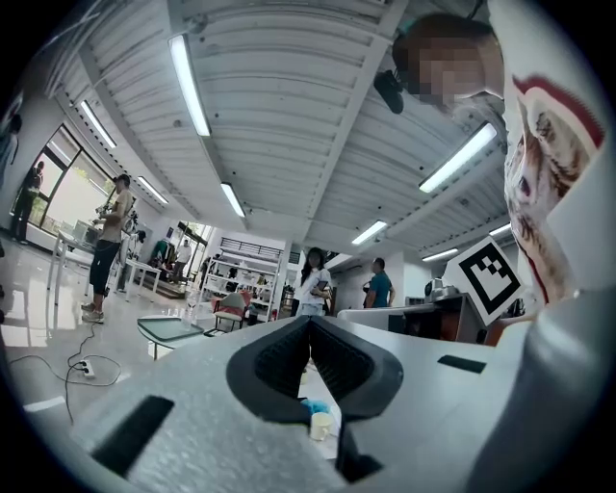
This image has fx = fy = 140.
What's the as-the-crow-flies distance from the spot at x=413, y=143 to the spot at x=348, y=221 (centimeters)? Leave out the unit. 232
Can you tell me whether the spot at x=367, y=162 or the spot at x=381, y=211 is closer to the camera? spot at x=367, y=162
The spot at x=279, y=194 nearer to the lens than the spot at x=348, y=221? Yes
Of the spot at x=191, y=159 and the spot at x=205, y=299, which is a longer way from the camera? spot at x=205, y=299
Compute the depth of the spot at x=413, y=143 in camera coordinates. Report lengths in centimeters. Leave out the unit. 143
